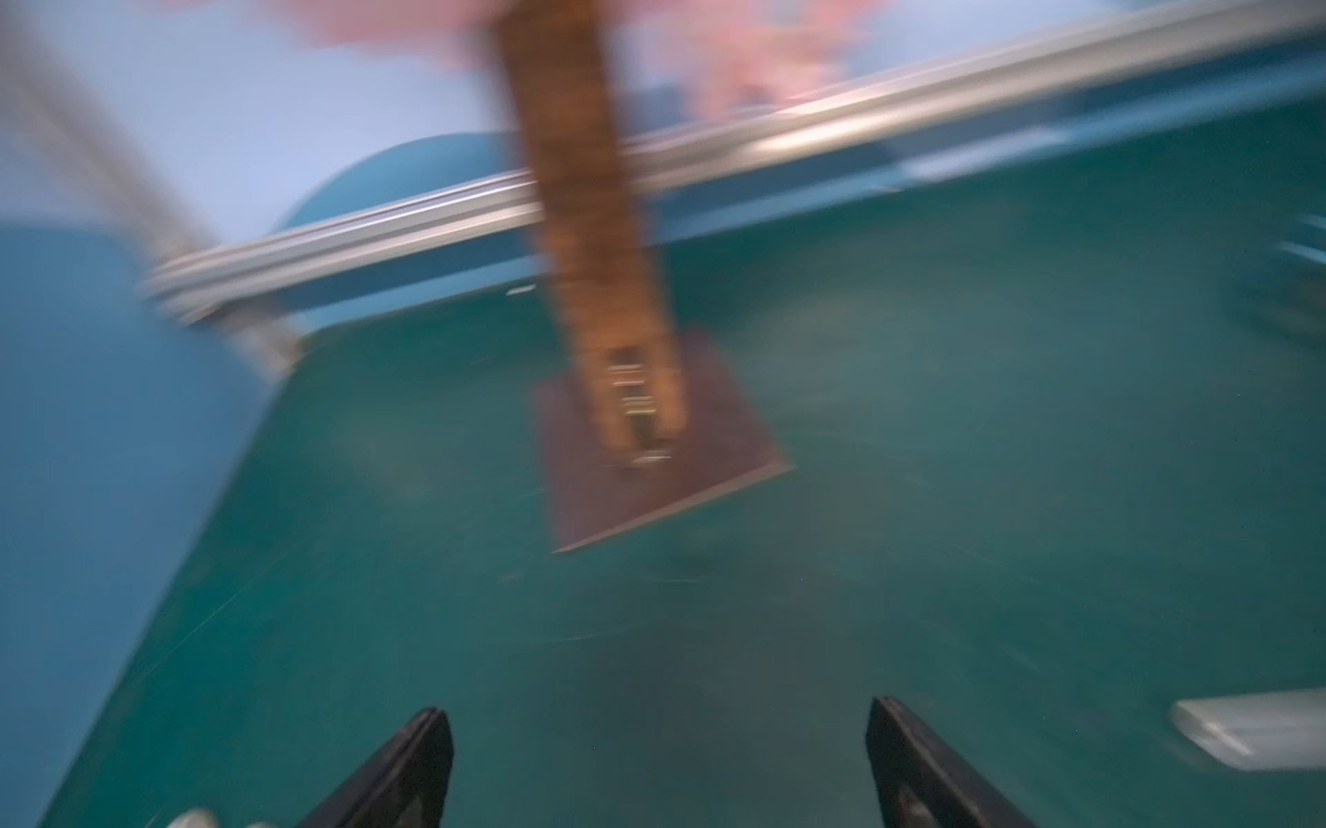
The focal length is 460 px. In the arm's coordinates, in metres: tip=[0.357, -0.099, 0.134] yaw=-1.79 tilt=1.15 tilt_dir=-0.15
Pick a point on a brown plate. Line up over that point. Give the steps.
Brown plate: pixel (691, 477)
Going straight down, the gripper lands at: (704, 782)
Gap right in the image ~ 0.004 m
Gap up in the image ~ 0.136 m
Image right, in the arm's axes = (cos(yaw), sin(yaw)) = (cos(-1.79), sin(-1.79)) = (-0.217, -0.976)
Image up, in the arm's axes = (-sin(yaw), cos(yaw)) = (0.976, -0.217)
Move = gap right * image right + gap up * image up = 0.004 * (-0.217, -0.976) + 0.136 * (0.976, -0.217) = (0.132, -0.033) m
New position = tip + move = (0.357, -0.099) + (0.132, -0.033) = (0.489, -0.132) m
Length of the move = sqrt(0.132**2 + (-0.033)**2) = 0.136 m
Lined up before the move (within 0.02 m)? 0.136 >= 0.02, so no
